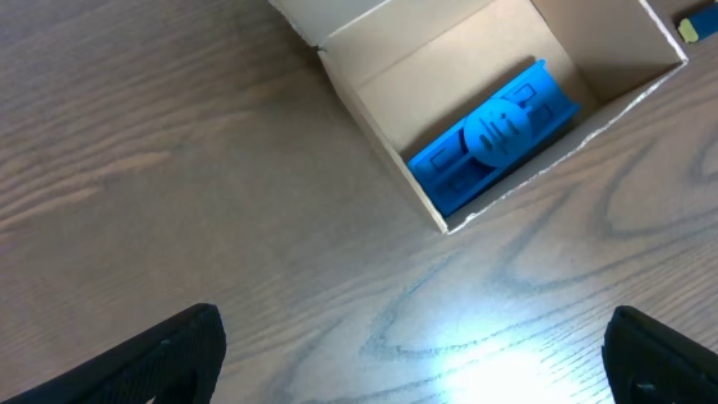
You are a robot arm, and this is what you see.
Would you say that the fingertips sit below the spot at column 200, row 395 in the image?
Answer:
no
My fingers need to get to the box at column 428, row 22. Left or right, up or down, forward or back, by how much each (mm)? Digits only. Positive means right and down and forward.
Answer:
14, -41, 277
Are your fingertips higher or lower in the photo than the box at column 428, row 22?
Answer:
lower
